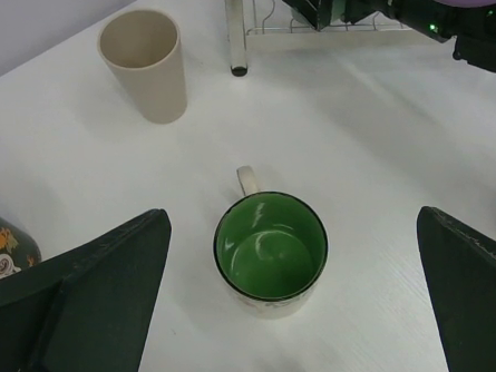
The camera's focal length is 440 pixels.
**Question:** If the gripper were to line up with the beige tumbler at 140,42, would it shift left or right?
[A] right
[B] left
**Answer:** B

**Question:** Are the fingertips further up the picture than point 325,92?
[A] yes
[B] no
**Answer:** B

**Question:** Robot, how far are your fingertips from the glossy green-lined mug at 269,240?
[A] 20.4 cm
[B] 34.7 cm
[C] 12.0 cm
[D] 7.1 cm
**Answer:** B

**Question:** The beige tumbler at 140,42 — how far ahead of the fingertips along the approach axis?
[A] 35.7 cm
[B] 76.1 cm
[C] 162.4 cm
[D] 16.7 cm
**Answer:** A

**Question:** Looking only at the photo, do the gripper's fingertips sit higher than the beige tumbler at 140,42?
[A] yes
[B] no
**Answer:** B

